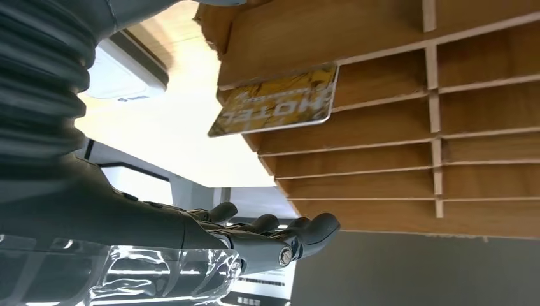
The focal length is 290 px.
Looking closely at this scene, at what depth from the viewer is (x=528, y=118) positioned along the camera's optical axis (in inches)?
4.20

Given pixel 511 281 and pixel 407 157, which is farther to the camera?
pixel 511 281

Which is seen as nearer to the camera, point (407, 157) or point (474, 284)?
point (407, 157)

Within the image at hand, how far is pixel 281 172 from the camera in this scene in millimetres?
185

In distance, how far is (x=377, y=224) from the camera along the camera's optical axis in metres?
0.188

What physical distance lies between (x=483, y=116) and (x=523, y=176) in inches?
1.89

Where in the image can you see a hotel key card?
(276, 100)

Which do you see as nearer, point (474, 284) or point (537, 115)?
point (537, 115)

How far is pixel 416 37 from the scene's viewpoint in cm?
9.5

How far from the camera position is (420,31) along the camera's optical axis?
95 mm

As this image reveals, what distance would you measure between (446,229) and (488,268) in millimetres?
135

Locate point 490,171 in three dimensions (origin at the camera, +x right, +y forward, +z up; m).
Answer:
(0.111, 0.142, -0.010)

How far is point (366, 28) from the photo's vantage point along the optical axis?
107 mm

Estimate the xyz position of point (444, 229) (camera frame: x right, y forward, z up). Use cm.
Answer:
(10.2, 16.5, -4.6)

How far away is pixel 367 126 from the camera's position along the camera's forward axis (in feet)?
0.461

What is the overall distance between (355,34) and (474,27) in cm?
3.9

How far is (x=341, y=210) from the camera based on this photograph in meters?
0.204
